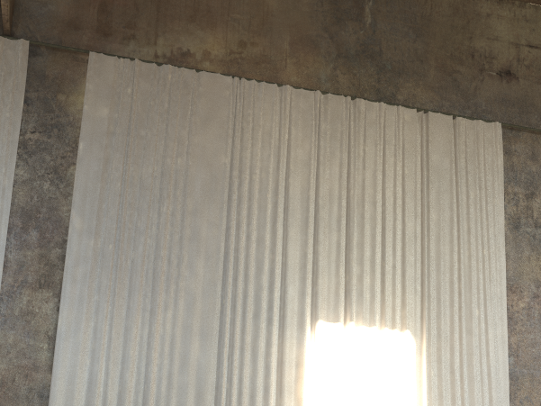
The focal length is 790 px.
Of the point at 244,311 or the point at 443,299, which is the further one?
the point at 443,299

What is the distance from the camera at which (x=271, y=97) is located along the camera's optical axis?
1451 cm

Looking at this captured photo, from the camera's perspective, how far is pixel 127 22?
1448 cm

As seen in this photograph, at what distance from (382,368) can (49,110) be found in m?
7.00

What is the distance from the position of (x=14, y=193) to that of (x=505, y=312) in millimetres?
8654

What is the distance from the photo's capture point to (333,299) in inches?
526

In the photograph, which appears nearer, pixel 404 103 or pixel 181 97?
pixel 181 97

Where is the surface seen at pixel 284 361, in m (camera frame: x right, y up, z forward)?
(0.24, -2.55, 12.65)

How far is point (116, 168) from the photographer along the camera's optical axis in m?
13.2

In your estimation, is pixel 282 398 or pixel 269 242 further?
pixel 269 242

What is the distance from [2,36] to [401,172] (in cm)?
721

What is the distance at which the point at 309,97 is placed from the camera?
48.3 feet

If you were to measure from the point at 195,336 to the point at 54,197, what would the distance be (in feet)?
10.5

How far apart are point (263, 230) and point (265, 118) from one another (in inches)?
81.4

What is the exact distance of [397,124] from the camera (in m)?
15.0

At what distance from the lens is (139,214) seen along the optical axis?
12974 millimetres

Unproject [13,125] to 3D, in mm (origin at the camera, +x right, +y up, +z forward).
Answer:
(-4151, 1232, 13026)

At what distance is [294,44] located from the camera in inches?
601

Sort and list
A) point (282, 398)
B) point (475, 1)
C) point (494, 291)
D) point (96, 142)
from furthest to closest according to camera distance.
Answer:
point (475, 1)
point (494, 291)
point (96, 142)
point (282, 398)

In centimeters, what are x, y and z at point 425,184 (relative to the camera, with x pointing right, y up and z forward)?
(276, 31, 1464)

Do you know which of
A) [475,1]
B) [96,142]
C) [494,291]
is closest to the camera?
[96,142]

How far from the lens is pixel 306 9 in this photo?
1563 centimetres

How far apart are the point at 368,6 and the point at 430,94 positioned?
6.69 feet
